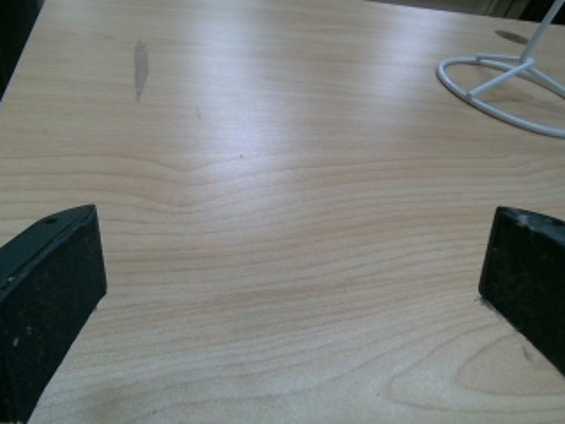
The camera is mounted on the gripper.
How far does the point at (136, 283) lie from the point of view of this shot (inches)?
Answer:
5.3 in
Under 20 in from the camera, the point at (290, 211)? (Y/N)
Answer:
Y
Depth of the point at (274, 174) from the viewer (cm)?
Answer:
19.9 cm
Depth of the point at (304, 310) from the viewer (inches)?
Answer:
5.7 in
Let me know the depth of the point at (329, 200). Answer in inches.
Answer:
7.6 in
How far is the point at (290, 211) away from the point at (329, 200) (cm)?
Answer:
2.3 cm
